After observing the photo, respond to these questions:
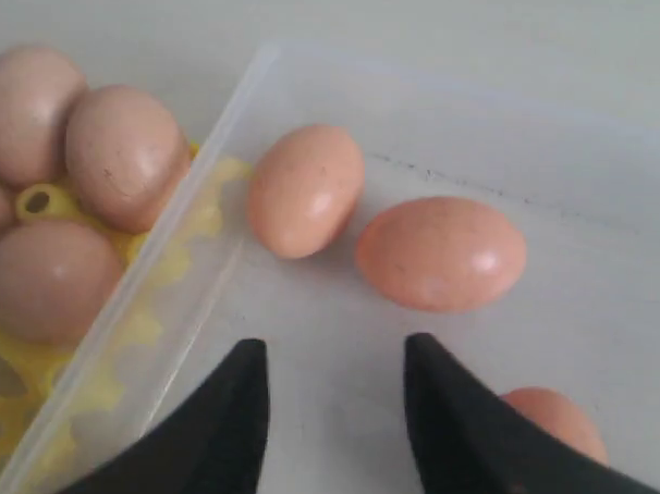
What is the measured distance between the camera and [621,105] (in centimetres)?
24.3

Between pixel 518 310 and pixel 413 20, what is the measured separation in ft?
0.508

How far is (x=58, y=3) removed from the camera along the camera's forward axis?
294 millimetres

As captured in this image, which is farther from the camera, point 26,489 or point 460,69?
point 460,69

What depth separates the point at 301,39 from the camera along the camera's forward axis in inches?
10.63

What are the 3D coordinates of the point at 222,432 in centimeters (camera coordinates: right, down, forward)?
(-1.6, 2.8, 8.1)

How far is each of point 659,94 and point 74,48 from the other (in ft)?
0.944

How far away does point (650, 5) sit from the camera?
0.262 meters

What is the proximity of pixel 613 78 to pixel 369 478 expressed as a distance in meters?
0.205

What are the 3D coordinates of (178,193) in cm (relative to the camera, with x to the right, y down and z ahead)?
(-5.3, -1.9, 18.6)

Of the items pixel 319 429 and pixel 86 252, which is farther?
pixel 319 429

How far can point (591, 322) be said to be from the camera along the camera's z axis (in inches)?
8.19

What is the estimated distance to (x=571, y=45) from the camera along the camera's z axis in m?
0.257

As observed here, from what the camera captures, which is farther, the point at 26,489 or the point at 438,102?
the point at 438,102

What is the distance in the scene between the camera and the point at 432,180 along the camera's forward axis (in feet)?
0.770

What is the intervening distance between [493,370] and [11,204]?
0.619 feet

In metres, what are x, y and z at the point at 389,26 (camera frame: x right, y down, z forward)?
(0.030, -0.112, 0.269)

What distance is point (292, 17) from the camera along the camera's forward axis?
10.89 inches

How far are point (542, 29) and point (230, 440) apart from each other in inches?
9.94

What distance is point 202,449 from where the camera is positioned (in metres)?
0.076

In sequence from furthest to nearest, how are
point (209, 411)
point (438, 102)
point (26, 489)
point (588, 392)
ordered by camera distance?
point (438, 102) → point (588, 392) → point (26, 489) → point (209, 411)

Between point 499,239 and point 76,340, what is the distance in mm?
140

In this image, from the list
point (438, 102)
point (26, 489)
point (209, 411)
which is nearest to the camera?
point (209, 411)
